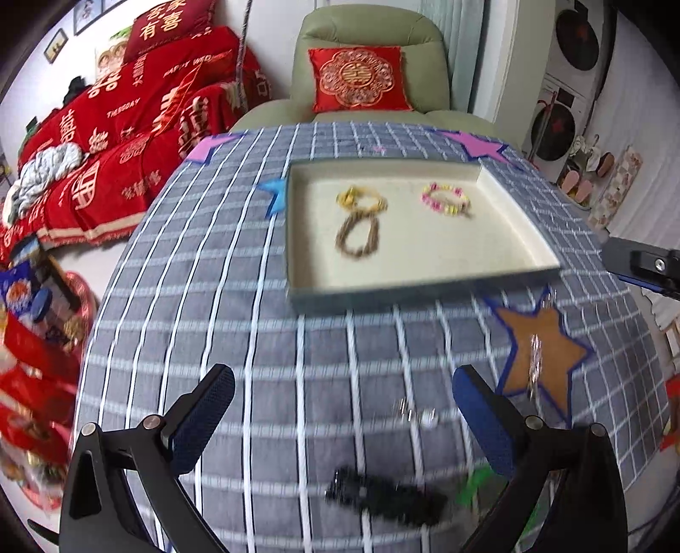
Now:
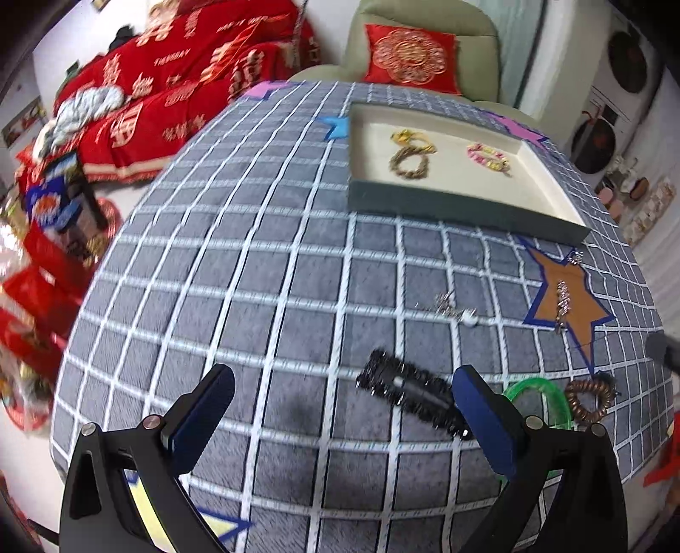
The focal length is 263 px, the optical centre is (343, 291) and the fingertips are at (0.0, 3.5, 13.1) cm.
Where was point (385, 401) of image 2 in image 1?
[353, 508]
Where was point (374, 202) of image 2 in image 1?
[321, 305]
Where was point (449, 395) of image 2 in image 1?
[411, 497]
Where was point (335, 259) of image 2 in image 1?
[287, 383]
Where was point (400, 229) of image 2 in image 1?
[352, 331]
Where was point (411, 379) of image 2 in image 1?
[374, 488]
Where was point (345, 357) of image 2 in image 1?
[311, 476]
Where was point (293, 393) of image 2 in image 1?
[274, 510]
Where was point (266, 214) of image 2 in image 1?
[216, 331]
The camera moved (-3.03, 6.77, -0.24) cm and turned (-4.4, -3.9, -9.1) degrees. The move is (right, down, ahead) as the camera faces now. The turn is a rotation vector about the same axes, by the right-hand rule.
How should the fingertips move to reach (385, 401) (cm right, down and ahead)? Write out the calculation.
Match in image 1: (353, 508)
Lens distortion: too large to triangulate
Depth ~ 14.1 cm
Right of the camera ~ 2.4 cm
Down from the camera ~ 6.3 cm
Offset = (right, down, depth) - fingertips = (2.4, 6.3, 14.1) - (0.0, 3.5, 13.1) = (2.4, 2.8, 1.0) cm
Between the fingers? no
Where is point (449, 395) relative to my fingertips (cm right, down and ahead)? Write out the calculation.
Match in image 1: (411, 497)
Lens distortion: too large to triangulate
Depth ~ 13.8 cm
Right of the camera ~ 6.3 cm
Down from the camera ~ 6.2 cm
Offset = (right, down, depth) - fingertips = (6.3, 6.2, 13.8) - (0.0, 3.5, 13.1) = (6.3, 2.7, 0.7) cm
Between the fingers? no
